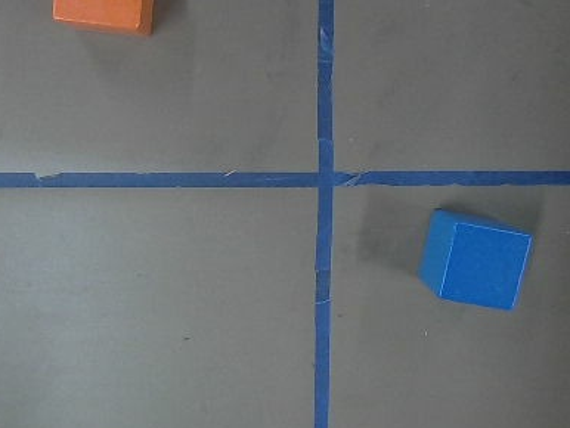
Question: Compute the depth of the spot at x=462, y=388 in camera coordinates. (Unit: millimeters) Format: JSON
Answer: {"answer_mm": 485}

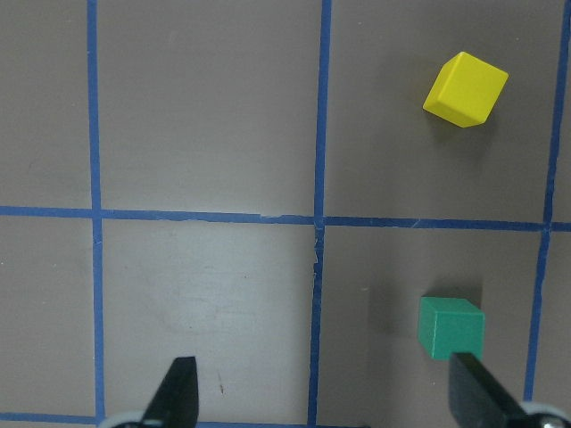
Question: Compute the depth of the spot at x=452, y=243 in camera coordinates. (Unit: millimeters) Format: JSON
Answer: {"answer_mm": 444}

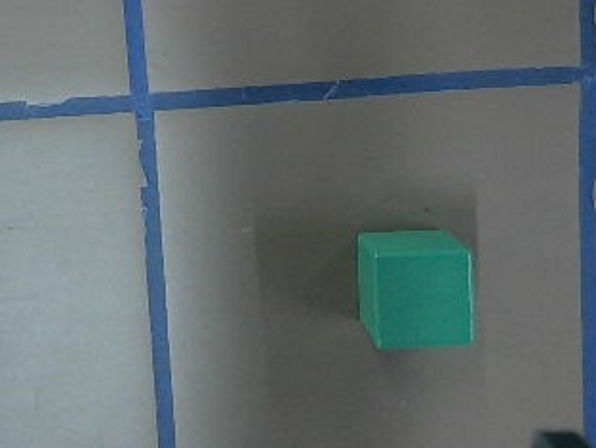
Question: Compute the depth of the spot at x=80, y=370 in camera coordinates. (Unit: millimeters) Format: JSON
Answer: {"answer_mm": 497}

